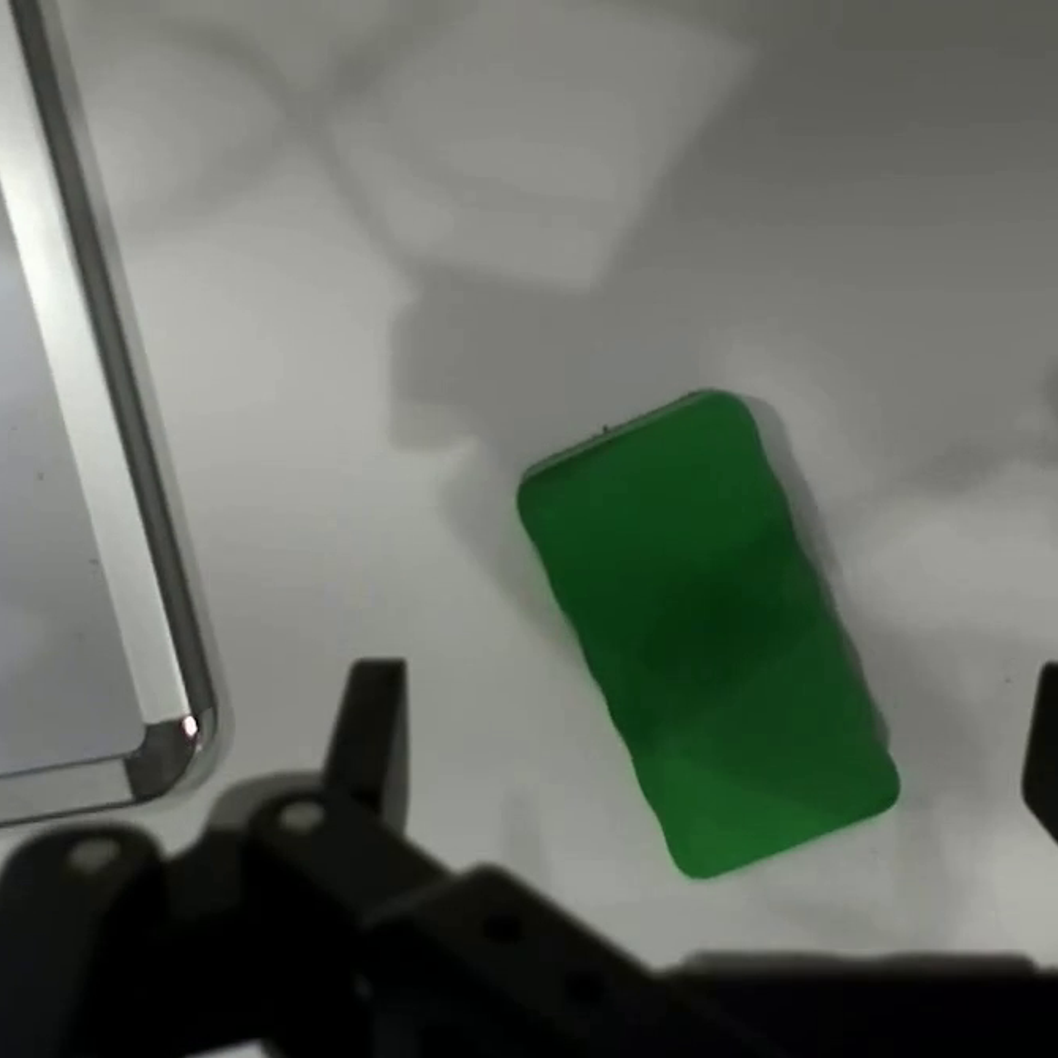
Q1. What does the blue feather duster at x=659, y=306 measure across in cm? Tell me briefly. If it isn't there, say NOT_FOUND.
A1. NOT_FOUND

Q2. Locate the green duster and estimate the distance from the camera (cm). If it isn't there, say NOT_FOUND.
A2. x=712, y=634, 25.9 cm

